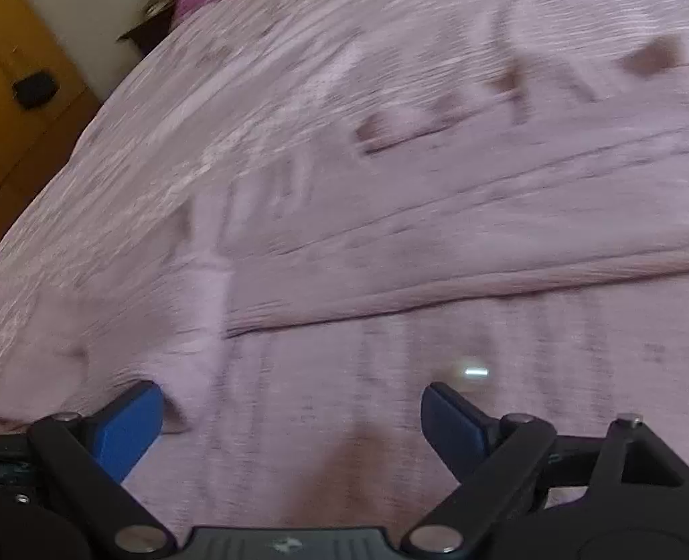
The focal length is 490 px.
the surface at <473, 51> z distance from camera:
386 millimeters
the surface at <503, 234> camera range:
218 millimeters
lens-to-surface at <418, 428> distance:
179 millimeters
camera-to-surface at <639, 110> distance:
233 millimeters
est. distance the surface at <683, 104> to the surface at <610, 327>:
146 millimeters
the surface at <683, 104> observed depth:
213 millimeters
